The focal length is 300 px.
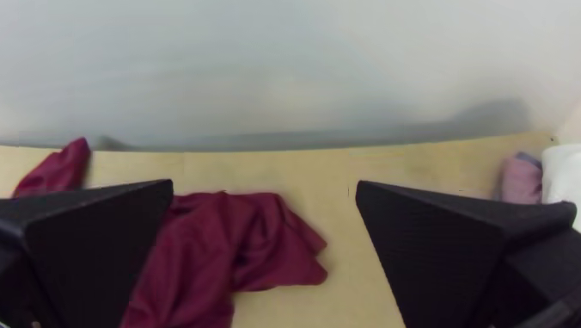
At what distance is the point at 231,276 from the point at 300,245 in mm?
70

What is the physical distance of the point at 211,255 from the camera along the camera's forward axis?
247mm

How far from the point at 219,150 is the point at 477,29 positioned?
38.1cm

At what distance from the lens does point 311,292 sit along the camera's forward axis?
0.896ft

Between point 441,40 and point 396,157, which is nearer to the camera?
point 441,40

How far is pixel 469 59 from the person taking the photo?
1.049 feet

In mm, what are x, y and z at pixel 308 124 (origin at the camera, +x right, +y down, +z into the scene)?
(25, -52, 387)

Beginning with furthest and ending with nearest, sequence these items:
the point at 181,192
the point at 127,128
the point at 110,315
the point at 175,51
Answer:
the point at 127,128, the point at 181,192, the point at 175,51, the point at 110,315

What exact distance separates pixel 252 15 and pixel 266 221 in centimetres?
19.8

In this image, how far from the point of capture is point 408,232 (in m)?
0.078

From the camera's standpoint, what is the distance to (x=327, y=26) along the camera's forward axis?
0.873 feet

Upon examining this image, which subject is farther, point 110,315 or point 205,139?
point 205,139

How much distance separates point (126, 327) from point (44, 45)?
315 mm

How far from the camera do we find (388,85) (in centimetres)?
34.4

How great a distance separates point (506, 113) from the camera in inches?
16.95

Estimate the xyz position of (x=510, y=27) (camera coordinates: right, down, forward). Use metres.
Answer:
(0.294, -0.159, 0.275)

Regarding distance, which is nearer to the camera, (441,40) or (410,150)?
(441,40)

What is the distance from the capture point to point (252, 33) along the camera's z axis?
0.866 feet

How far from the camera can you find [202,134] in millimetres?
381

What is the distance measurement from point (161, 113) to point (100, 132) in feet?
0.368

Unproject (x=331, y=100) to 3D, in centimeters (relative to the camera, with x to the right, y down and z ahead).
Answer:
(5.1, -7.7, 35.4)

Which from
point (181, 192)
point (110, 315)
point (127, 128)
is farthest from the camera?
point (127, 128)

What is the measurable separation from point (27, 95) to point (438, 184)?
56.1 cm
